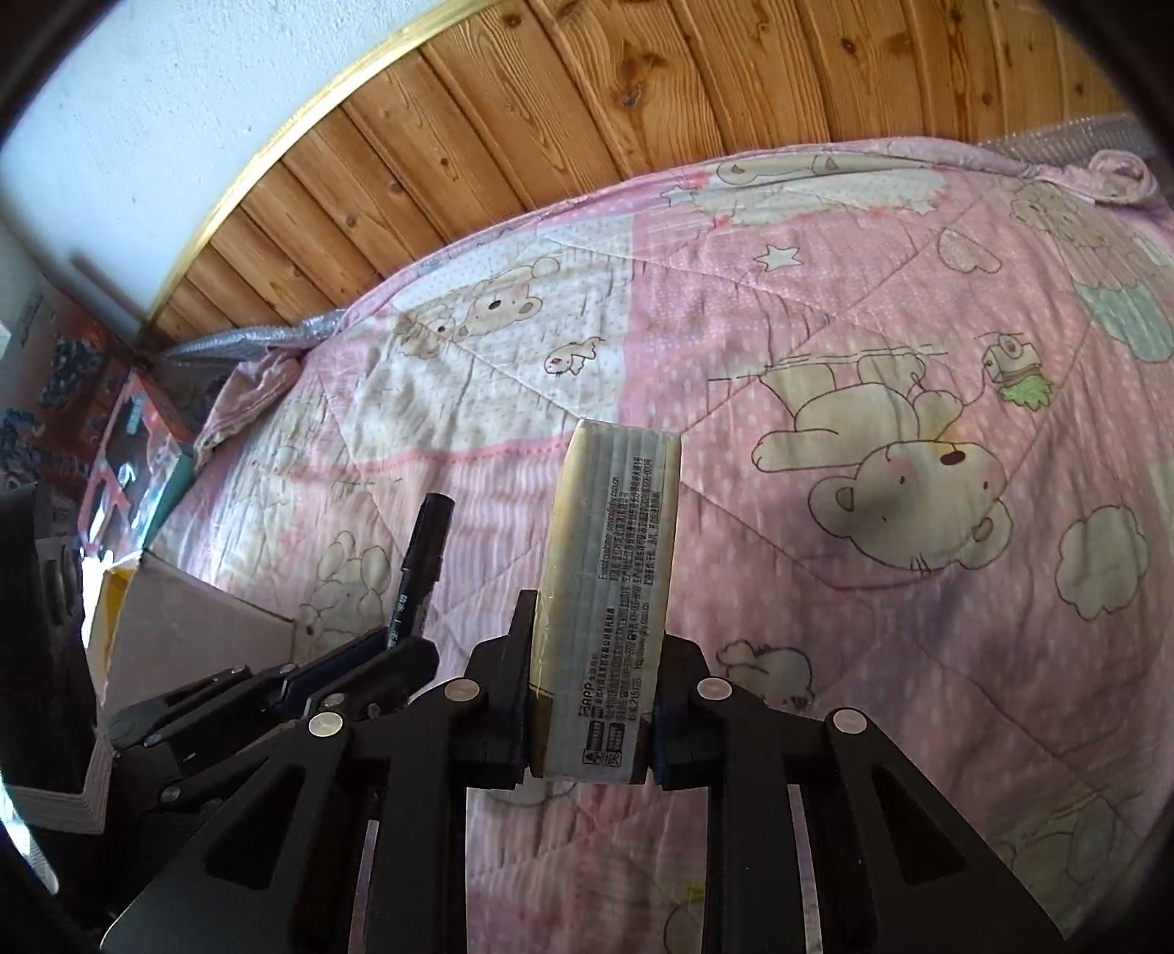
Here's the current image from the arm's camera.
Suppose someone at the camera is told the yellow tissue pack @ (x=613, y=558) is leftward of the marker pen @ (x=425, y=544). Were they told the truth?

no

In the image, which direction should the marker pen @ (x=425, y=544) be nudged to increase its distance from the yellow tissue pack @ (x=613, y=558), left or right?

left

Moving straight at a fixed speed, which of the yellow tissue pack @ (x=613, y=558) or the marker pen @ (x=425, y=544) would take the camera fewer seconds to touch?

the yellow tissue pack

